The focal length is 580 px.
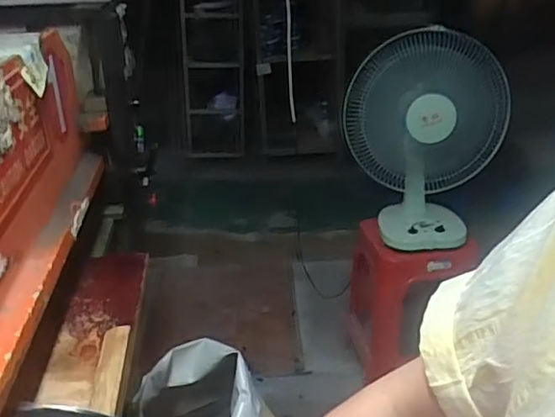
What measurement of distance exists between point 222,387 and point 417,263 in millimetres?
602

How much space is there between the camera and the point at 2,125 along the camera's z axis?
646 mm

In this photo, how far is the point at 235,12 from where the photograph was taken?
2745 millimetres

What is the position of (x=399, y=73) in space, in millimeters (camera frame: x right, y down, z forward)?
(285, -315, 1360)

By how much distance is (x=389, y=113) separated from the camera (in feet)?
4.692

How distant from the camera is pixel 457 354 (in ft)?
1.102

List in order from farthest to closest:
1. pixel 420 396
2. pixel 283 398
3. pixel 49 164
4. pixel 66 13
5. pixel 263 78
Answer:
pixel 263 78 > pixel 283 398 > pixel 66 13 > pixel 49 164 > pixel 420 396

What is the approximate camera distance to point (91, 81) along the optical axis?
3.549 feet

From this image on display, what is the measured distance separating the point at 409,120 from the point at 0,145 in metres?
0.961

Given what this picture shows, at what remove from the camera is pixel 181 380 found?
4.001 feet

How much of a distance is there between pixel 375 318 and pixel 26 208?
1.389 meters

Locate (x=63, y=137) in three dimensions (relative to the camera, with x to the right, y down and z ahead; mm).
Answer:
(-326, -108, 889)

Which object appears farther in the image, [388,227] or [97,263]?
[388,227]

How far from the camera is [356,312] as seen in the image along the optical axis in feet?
6.255

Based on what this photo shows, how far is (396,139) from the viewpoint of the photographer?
1485mm

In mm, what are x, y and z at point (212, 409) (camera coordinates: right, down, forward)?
(-166, 511, 1485)

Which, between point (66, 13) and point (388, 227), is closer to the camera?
point (66, 13)

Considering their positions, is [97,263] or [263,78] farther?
[263,78]

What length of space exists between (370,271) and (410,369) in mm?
1446

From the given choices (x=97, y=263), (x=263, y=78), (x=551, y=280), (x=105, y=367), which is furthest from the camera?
(x=263, y=78)

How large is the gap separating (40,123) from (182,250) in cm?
163.5

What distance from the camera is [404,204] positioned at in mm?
1582

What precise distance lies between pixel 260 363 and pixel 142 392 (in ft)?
3.158
